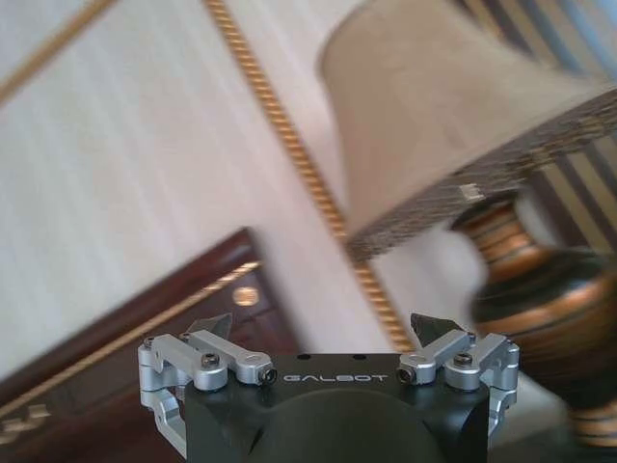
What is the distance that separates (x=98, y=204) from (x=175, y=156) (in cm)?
31.0

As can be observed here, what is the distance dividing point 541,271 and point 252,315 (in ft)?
2.188

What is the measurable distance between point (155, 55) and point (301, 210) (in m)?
0.709

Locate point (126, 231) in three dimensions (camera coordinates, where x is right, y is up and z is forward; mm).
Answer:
(-546, 6, 1159)

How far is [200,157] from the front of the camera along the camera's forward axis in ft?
3.634

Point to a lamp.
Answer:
[501,173]

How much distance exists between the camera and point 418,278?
0.913 metres

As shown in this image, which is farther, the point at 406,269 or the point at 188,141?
the point at 188,141

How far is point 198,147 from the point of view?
1.111 m

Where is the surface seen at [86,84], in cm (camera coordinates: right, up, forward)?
(-73.3, 50.3, 126.0)

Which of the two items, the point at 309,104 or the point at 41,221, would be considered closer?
the point at 309,104

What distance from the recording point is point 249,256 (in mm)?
972

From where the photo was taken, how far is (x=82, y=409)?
1093 millimetres

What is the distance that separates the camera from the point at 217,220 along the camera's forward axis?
1.072 metres

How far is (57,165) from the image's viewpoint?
4.150 feet

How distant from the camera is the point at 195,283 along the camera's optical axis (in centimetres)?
101.4

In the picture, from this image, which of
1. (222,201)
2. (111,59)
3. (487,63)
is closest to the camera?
(487,63)

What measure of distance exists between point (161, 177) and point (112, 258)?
0.977 feet
